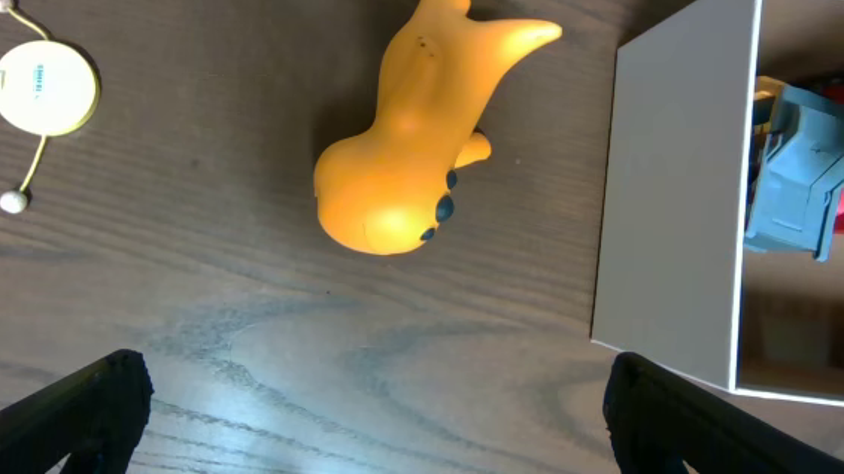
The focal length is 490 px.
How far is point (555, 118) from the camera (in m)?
0.300
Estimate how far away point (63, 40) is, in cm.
26.6
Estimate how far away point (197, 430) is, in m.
0.262
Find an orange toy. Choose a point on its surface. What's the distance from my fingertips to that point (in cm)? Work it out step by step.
Where the fingertips would meet: at (365, 377), depth ≈ 9.5 cm
Orange toy: at (385, 176), depth ≈ 22.0 cm
Forward = object depth - fingertip depth = 22.0 - 9.5 = 12.5 cm
Right of the fingertips ≈ 0.8 cm
Down from the fingertips ≈ -4.7 cm
Distance = √(forward² + right² + down²) = √(12.5² + 0.8² + (-4.7)²) = 13.4 cm
